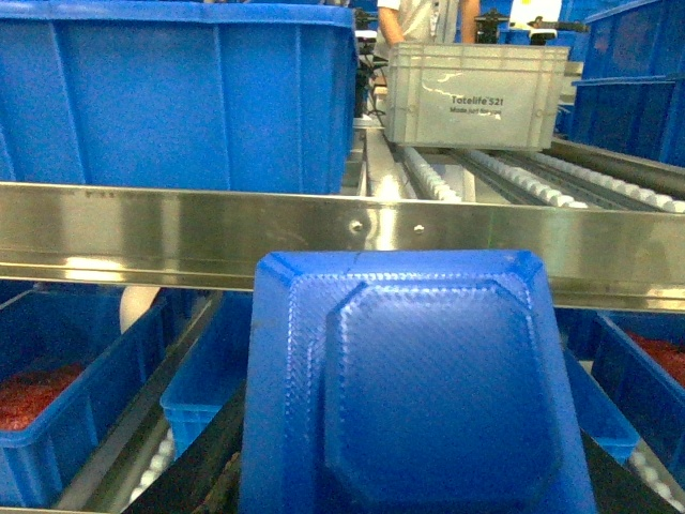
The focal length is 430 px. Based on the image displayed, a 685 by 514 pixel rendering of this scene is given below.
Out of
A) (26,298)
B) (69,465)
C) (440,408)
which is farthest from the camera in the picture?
(26,298)

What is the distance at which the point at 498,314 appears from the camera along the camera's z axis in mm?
63

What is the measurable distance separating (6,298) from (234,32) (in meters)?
1.076

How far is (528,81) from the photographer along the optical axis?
95.8 cm

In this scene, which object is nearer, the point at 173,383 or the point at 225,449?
the point at 225,449

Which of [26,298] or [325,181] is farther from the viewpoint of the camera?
[26,298]

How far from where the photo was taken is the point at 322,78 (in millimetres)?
357

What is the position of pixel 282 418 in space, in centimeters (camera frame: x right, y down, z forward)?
(-1.0, 2.1, 6.1)

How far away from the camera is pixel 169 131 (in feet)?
1.223

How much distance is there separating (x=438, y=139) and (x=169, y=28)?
2.504 feet

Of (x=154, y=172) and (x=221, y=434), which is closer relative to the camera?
(x=221, y=434)

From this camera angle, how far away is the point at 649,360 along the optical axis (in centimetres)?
86.9

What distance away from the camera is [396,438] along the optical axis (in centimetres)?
6.1

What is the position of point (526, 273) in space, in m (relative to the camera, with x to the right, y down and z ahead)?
(0.026, 0.001, 0.065)

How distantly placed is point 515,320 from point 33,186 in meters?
0.430

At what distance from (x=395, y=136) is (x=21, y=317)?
968mm

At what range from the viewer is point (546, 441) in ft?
0.198

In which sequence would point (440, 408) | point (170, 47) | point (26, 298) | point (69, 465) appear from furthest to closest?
point (26, 298) → point (69, 465) → point (170, 47) → point (440, 408)

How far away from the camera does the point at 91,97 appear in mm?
362

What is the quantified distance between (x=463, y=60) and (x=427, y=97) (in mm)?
108

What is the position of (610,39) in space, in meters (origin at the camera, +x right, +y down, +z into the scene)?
(0.625, -0.555, 1.038)

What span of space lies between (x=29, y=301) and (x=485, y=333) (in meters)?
1.247

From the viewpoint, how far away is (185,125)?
0.371m
